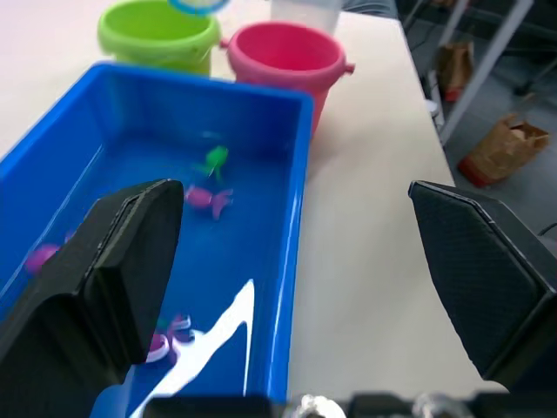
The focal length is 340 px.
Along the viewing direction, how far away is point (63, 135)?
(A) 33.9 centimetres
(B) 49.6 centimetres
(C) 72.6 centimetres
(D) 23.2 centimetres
(D)
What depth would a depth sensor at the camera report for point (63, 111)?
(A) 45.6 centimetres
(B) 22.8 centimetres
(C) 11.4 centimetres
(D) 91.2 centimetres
(B)
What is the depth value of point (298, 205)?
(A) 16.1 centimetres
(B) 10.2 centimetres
(A)
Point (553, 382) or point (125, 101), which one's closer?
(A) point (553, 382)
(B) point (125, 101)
(A)
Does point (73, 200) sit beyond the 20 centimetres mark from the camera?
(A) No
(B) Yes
(B)
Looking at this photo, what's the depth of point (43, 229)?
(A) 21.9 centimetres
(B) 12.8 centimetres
(A)
